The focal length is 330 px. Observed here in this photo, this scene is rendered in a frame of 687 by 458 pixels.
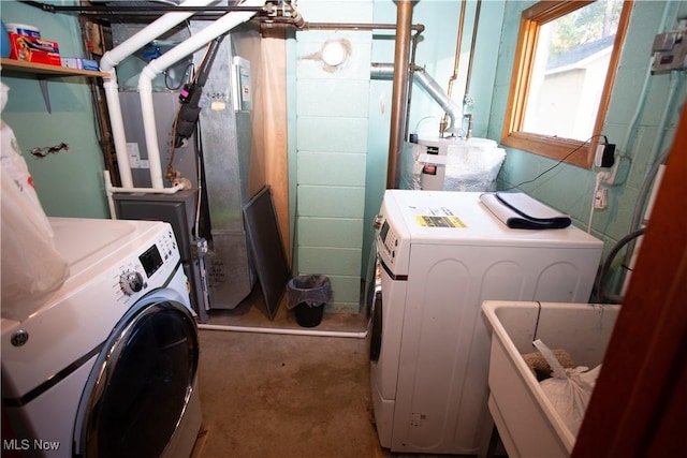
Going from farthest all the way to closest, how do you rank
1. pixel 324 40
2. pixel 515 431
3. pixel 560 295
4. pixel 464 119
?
pixel 464 119 → pixel 324 40 → pixel 560 295 → pixel 515 431

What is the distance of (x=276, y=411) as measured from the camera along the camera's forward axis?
5.52ft

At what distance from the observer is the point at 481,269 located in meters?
1.16

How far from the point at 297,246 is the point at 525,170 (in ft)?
5.18

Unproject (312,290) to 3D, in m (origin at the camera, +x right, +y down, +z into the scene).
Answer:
(-0.21, 0.41, 2.22)

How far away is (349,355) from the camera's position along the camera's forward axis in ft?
6.81

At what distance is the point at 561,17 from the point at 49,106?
9.01ft

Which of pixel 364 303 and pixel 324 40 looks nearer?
pixel 324 40

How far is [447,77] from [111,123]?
7.30 feet

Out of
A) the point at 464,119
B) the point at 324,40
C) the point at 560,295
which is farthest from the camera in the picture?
the point at 464,119

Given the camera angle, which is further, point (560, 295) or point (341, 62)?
point (341, 62)

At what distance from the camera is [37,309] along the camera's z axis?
2.21ft

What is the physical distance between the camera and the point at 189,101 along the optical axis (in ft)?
6.29

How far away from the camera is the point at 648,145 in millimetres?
1137

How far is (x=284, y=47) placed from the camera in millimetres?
2322

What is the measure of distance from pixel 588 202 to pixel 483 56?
58.7 inches

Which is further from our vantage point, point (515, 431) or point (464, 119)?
point (464, 119)

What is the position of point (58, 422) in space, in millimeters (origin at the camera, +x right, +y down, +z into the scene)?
(-619, 420, 720)

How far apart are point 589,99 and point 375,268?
1334 mm

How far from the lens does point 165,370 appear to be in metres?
1.18

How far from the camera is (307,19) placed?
2.11 meters

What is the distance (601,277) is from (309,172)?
1.70m

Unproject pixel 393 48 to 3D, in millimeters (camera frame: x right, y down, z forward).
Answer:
(351, -1268, 2330)
